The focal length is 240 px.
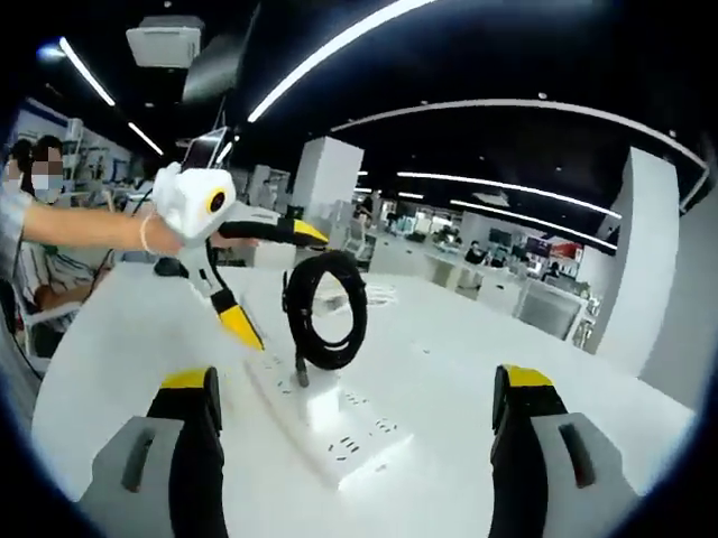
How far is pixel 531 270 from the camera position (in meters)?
3.86

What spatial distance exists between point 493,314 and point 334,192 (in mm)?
4423

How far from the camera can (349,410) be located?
211 mm

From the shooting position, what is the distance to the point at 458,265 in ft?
7.86

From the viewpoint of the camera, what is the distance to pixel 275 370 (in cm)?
24.3

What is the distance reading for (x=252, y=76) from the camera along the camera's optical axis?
2394 millimetres

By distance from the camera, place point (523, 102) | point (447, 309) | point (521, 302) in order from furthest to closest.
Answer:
1. point (523, 102)
2. point (521, 302)
3. point (447, 309)

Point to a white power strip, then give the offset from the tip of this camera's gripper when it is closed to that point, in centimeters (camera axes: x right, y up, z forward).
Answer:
(328,424), offset (-3.8, -9.1, 5.7)

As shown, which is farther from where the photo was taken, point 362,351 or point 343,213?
point 343,213

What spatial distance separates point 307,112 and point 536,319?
14.976ft

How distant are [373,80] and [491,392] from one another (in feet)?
11.15

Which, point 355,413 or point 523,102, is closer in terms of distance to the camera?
point 355,413

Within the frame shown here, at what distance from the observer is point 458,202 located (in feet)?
16.65

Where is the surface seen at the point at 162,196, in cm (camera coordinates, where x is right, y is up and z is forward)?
(-17.8, 6.5, 15.4)

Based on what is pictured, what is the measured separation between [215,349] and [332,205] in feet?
14.60

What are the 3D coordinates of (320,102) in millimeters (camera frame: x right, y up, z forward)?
(-618, 2772, 3248)

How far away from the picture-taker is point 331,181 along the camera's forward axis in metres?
4.64

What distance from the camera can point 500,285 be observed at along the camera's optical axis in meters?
1.87
